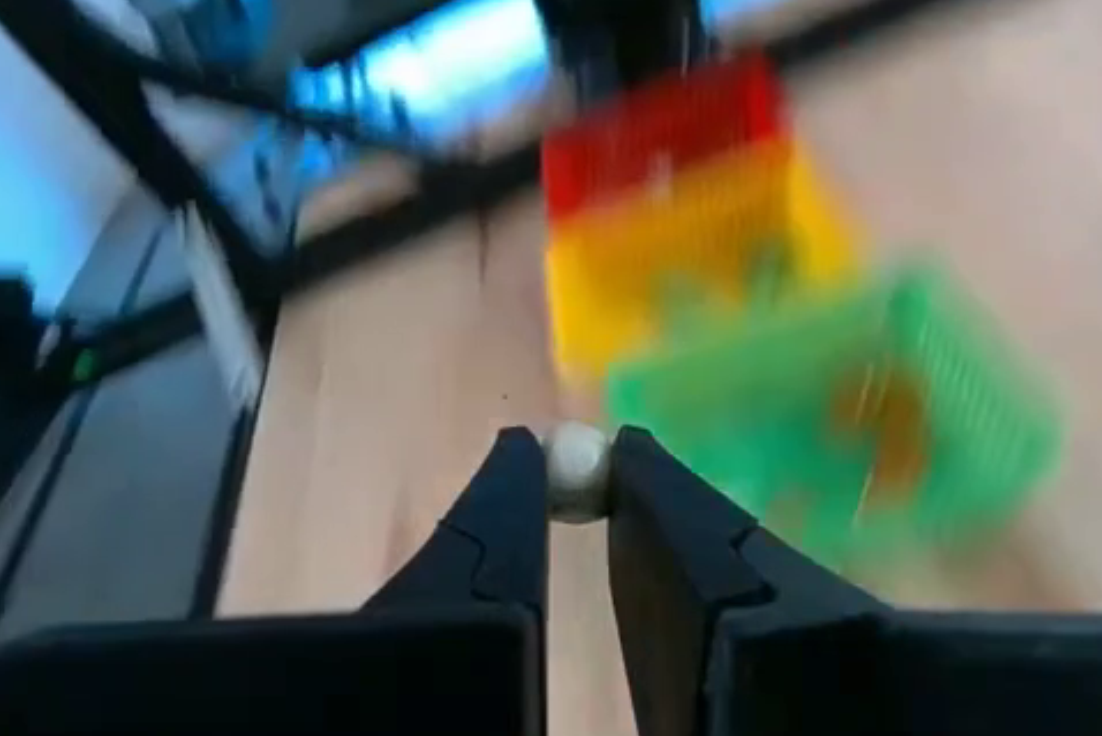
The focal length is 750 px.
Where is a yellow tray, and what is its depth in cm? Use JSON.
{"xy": [688, 231], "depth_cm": 44.2}
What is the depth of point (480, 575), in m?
0.065
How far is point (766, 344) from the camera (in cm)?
34.9
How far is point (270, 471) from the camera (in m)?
0.492
